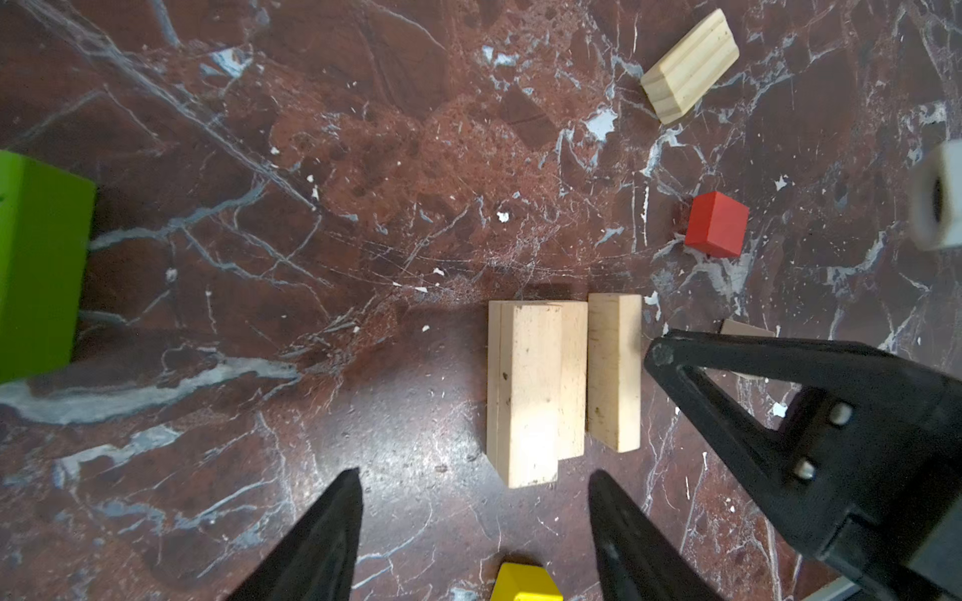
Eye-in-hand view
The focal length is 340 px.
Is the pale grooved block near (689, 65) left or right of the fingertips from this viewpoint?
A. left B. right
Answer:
B
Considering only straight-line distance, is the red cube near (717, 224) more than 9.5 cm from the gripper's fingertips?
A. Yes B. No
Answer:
A
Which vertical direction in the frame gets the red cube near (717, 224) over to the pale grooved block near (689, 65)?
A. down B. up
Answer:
B
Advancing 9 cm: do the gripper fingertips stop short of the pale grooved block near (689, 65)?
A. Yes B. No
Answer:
A
